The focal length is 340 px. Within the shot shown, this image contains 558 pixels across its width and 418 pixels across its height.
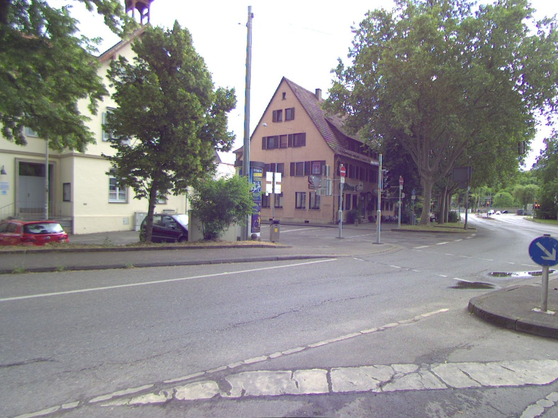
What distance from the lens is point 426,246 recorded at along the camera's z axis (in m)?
14.0

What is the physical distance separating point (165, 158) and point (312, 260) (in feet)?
17.9

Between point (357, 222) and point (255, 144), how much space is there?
13980mm

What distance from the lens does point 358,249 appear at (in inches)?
483

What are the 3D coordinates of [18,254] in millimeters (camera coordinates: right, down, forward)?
(-6377, 1063, 8754)

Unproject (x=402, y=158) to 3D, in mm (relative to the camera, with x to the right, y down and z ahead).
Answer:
(13148, -5118, 35728)

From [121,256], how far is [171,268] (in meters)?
1.67

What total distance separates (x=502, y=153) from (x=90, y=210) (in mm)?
34344

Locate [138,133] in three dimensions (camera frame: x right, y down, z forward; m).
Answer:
(-4.08, -2.10, 10.26)

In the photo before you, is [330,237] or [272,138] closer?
[330,237]

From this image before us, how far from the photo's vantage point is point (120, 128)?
33.4ft

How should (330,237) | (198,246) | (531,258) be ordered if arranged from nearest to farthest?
(531,258), (198,246), (330,237)

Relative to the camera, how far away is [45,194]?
19.9 m

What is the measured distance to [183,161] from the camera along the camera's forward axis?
10.0 m

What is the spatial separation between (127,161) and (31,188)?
52.4 ft

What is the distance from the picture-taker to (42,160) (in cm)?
2184

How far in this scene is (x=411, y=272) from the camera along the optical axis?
823cm

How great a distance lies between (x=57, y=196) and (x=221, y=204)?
52.3 feet

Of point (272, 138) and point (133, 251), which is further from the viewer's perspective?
point (272, 138)

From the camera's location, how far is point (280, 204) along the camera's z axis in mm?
35746

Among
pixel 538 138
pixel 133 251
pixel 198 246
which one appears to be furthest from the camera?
pixel 538 138

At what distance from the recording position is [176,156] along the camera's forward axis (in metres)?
9.90

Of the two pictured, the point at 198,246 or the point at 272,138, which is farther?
the point at 272,138
